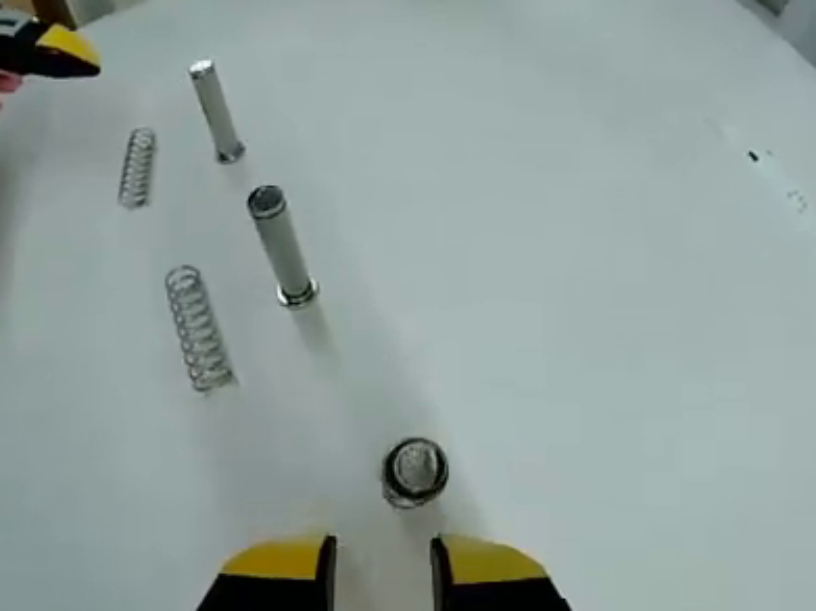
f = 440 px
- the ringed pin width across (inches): 0.9
